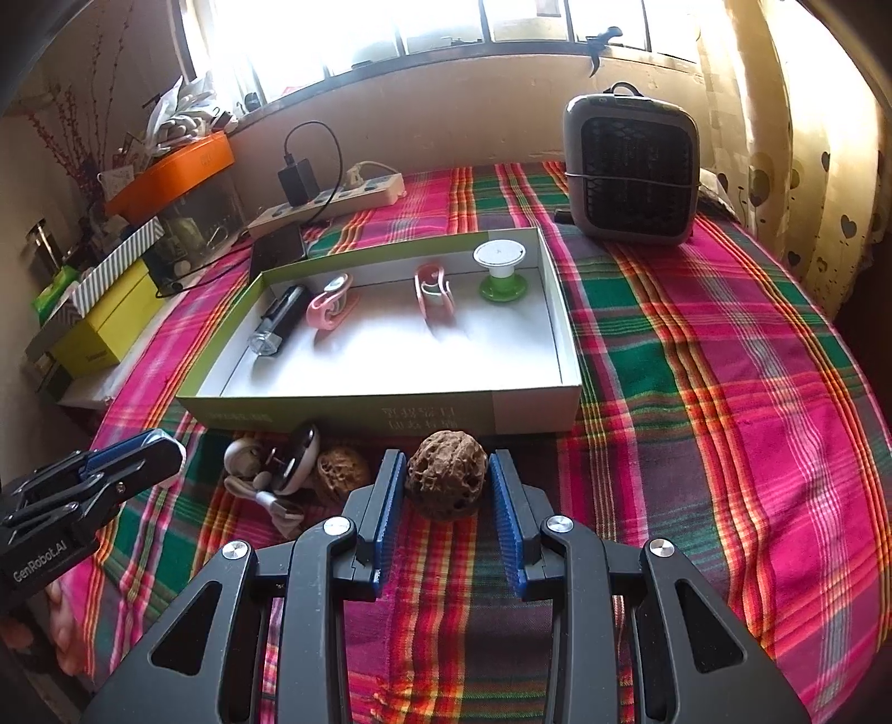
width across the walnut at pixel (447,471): 2.5 cm
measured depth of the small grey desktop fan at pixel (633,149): 19.2 cm
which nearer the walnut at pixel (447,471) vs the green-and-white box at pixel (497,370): the walnut
